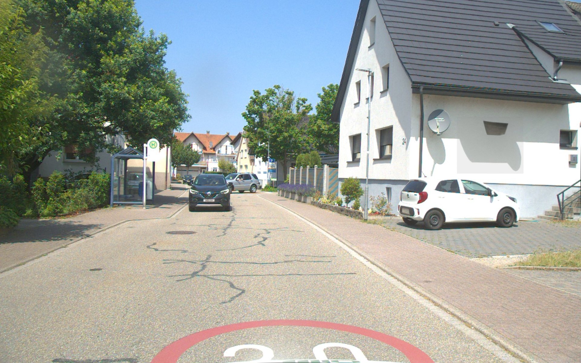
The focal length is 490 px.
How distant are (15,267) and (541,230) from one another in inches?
502

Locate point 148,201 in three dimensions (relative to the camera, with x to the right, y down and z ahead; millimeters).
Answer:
(-7860, 1191, 26074)

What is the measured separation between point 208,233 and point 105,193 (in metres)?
11.1

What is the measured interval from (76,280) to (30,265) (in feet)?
6.11

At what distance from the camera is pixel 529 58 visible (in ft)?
62.3

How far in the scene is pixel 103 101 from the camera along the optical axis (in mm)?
21907

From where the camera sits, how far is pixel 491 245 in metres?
10.9

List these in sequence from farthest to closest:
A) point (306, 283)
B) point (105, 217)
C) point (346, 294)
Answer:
point (105, 217) > point (306, 283) > point (346, 294)

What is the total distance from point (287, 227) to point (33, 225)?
709 centimetres

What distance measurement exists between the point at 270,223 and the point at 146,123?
1113 centimetres

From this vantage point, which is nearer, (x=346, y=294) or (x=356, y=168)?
(x=346, y=294)

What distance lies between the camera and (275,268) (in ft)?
27.2

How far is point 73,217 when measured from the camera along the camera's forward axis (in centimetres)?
1608

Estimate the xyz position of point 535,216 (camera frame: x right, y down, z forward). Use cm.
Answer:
(870, 130, 1767)

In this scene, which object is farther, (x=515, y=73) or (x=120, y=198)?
(x=120, y=198)

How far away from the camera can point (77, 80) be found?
70.1 ft

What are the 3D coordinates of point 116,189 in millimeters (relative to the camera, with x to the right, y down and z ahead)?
(-8828, 531, 24067)

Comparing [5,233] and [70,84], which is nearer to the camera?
[5,233]

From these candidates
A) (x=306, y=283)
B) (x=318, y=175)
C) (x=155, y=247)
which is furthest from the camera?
(x=318, y=175)

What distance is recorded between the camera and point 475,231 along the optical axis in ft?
44.1

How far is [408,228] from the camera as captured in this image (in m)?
14.1

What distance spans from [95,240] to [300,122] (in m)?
40.8

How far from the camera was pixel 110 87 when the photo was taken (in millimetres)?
21811
